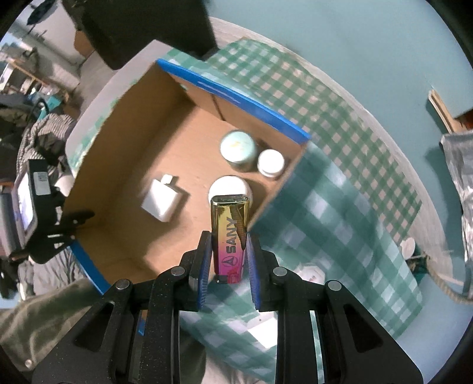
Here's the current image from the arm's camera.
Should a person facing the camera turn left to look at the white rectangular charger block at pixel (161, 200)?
No.
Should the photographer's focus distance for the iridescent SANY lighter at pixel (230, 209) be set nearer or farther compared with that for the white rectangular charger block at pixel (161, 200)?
Nearer.
